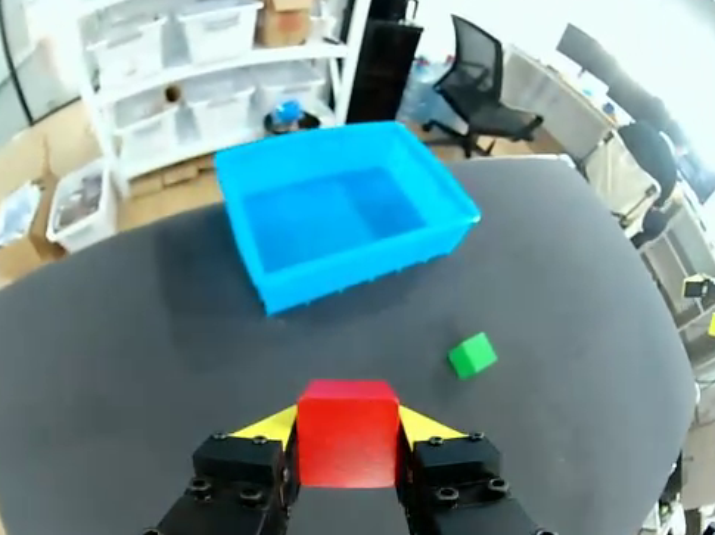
(1) Depth-wise, which is further back, the point at (x=417, y=438) or the green cube located at (x=471, y=355)?
Solution: the green cube located at (x=471, y=355)
(2) What is the depth value of the point at (x=376, y=301), in centimetres?
Solution: 30.4 centimetres
(3) Out of the red cube located at (x=348, y=434) and the blue box located at (x=345, y=215), which one is the farther away?
Solution: the blue box
(4) Is it the point at (x=501, y=257) or the point at (x=115, y=174) that's closer to the camera?
Solution: the point at (x=501, y=257)
(5) Depth reading at the point at (x=395, y=68), in centimetres?
Solution: 139.7 centimetres
